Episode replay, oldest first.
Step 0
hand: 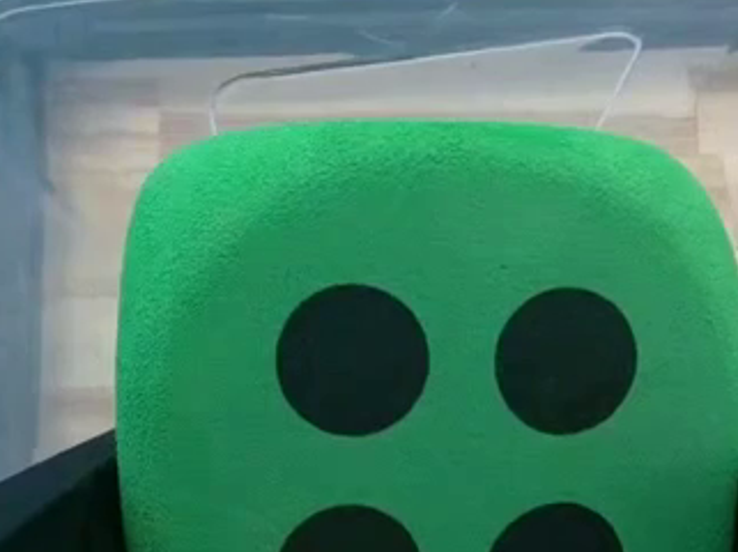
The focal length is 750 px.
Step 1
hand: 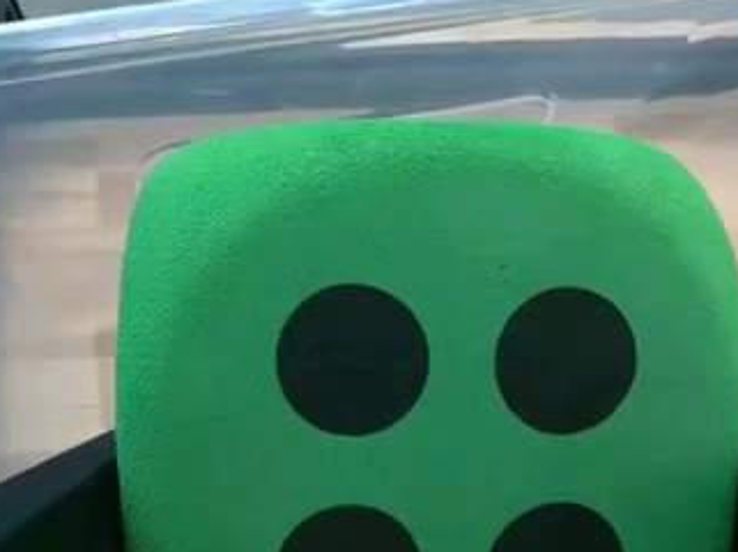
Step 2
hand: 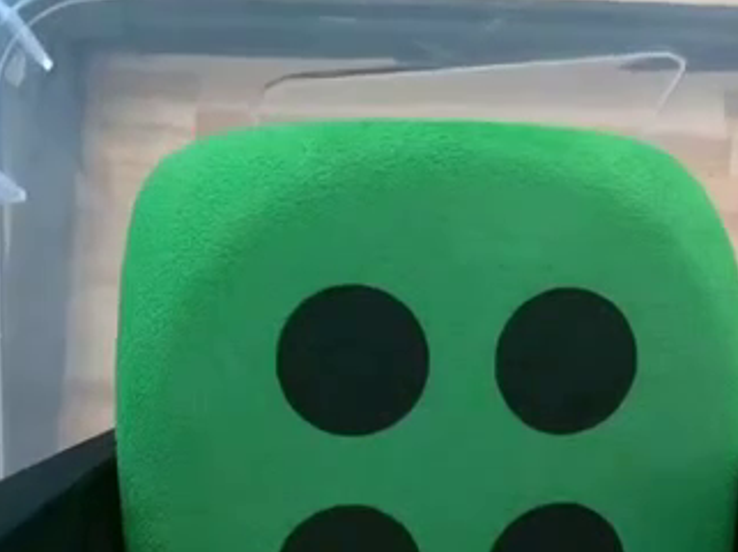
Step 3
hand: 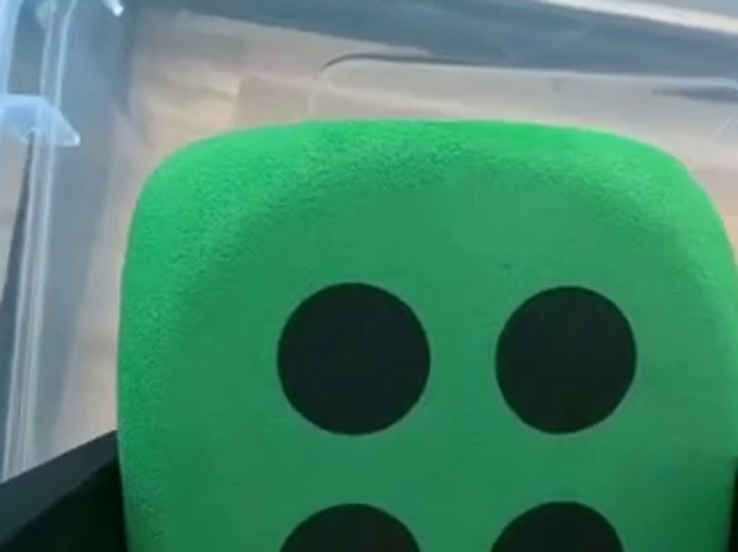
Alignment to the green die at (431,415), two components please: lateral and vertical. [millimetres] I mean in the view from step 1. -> left 3 millimetres, up 17 millimetres
